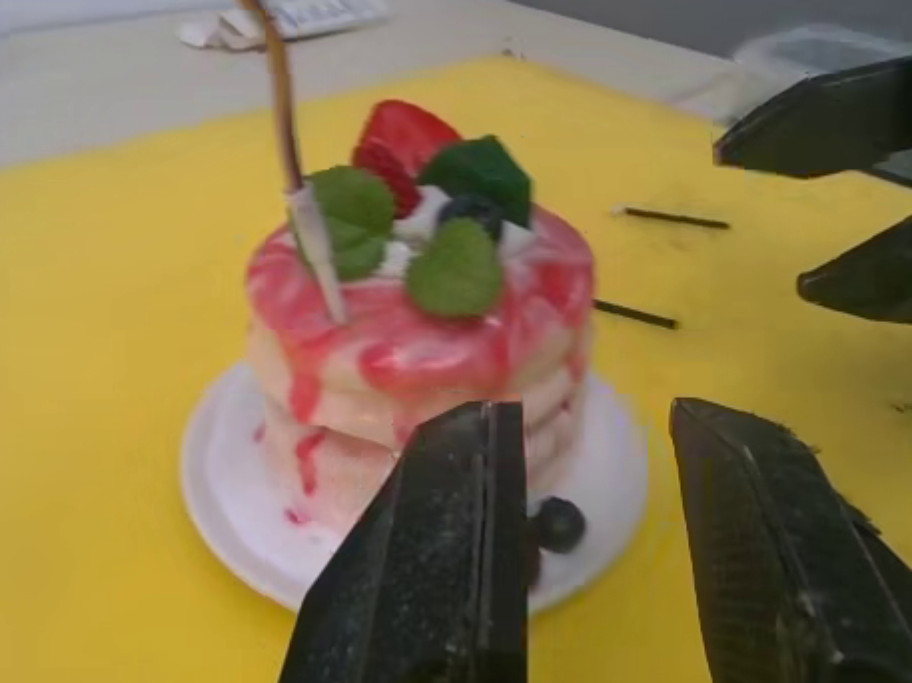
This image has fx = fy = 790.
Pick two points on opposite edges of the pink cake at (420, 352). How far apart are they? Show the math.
True size ≈ 7.4 cm
Endpoints: (259, 383), (587, 321)
Size in pixels = √((587 − 259)² + (383 − 321)²) = 334 px
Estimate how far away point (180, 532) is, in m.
0.19
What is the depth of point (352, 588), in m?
0.06
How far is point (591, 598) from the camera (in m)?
0.19
